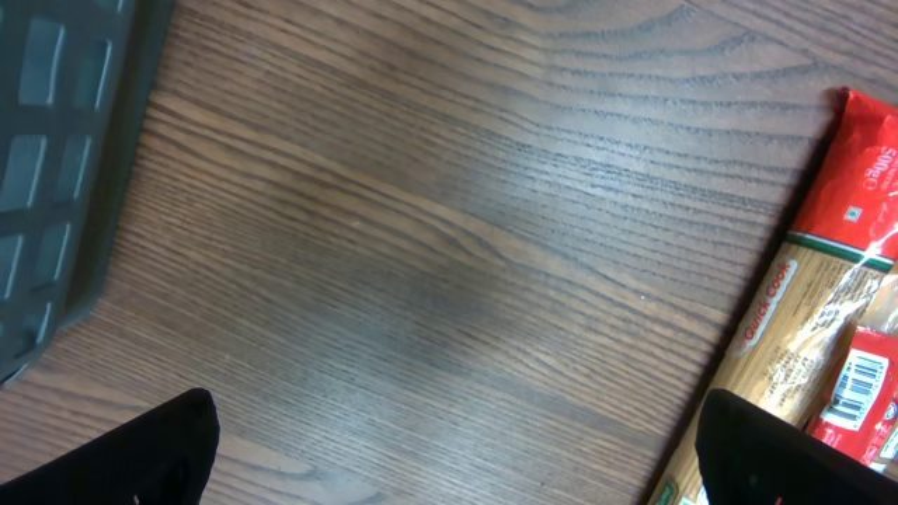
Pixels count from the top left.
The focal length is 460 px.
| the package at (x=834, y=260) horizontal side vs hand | Right |
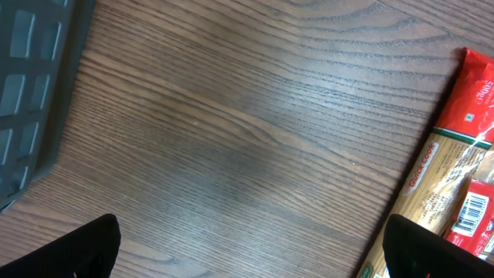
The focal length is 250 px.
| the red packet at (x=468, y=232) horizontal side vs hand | Right |
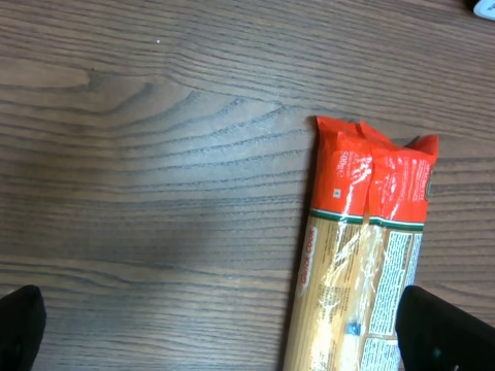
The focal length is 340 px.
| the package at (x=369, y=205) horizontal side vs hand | Right |
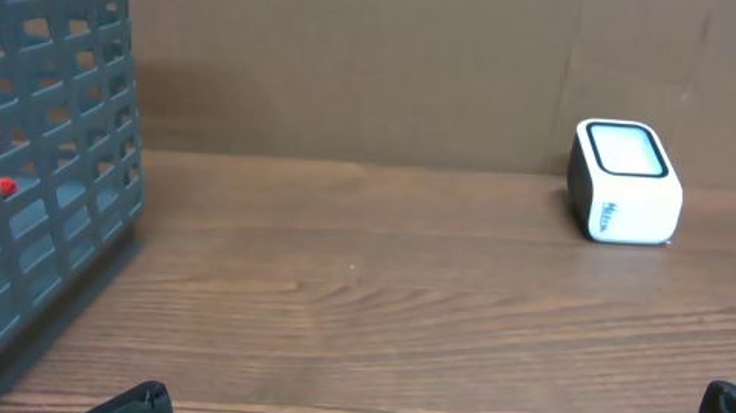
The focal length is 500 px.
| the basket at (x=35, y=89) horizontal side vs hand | Left |
